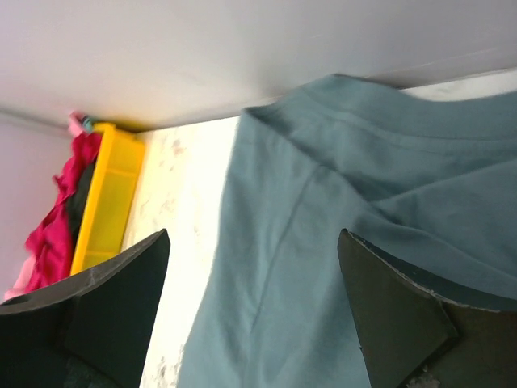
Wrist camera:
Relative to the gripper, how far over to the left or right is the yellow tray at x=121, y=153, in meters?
0.192 m left.
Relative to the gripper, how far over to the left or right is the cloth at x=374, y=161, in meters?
0.068 m right.
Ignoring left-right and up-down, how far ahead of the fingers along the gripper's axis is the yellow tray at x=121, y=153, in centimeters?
Around 26.2 cm.
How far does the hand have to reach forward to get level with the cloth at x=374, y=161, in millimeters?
Around 47 mm.
